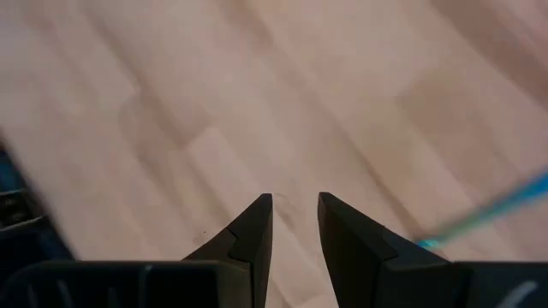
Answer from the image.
- What's the camera depth reading for pixel 497,38 in centimetres? Roughly is fine.
- about 20cm
- What's the 3D distance pixel 507,173 to pixel 541,209 in centimetres? Roughly is fine.
- about 3cm
- How far away does pixel 67,162 sit from the point where this was shot in centimetres? Roughly is fine.
- about 32cm
- Need depth of pixel 311,221 from the camera. Measure in centimetres. Roughly is fine.
- about 25cm
- How far does the camera sit from pixel 541,209 in centimetres? Roughly is fine.
- about 20cm
